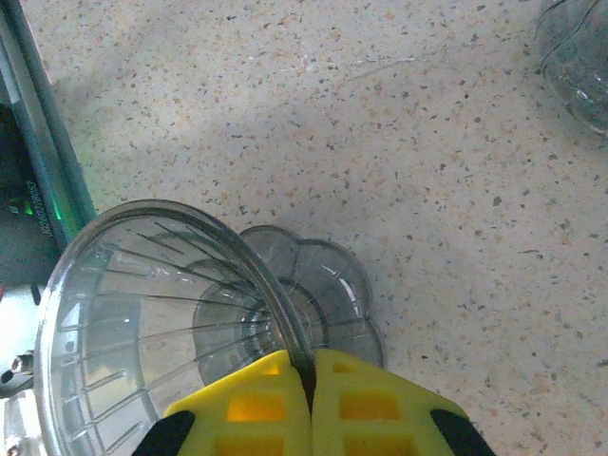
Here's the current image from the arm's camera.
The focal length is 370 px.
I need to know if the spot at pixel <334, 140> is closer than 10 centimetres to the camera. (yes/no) No
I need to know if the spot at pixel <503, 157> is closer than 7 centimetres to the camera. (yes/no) No
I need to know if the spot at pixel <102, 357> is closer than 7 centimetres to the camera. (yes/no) No
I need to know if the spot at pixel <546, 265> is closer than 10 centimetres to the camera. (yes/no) No
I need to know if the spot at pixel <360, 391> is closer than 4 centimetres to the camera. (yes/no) No
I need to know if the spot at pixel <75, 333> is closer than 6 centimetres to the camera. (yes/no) No
